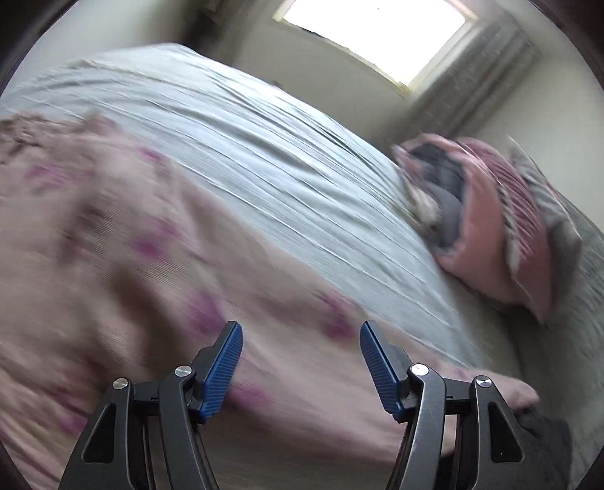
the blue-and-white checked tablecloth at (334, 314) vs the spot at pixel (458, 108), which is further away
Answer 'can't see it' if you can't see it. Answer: can't see it
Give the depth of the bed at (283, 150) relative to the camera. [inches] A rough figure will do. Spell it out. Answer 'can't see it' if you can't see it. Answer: Seventeen inches
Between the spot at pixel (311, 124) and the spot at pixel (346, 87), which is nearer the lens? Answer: The spot at pixel (311, 124)
